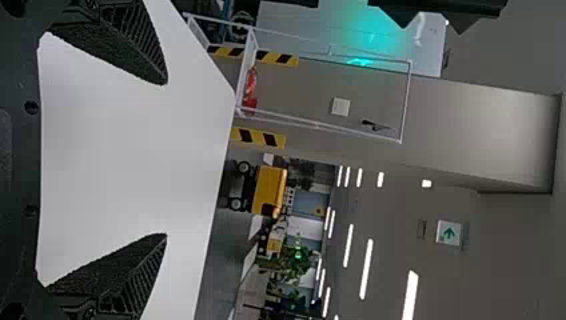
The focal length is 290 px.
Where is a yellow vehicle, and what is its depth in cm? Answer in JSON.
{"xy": [260, 202], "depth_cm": 415.3}
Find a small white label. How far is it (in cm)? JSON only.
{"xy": [449, 230], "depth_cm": 292.2}
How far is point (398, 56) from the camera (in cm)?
225.8
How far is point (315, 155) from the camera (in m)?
2.37
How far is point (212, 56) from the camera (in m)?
2.27
